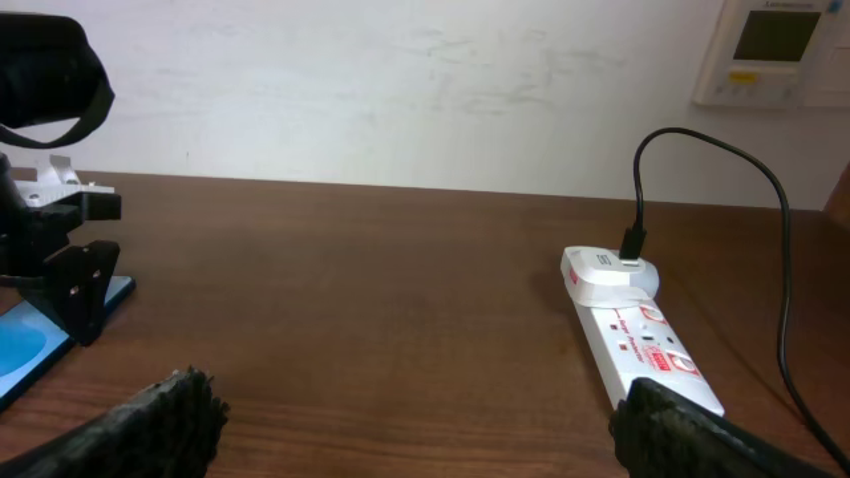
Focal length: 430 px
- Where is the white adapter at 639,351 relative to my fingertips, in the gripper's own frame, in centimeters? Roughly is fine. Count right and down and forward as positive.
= [16, 13, 18]
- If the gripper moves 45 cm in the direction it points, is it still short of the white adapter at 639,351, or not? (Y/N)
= N.
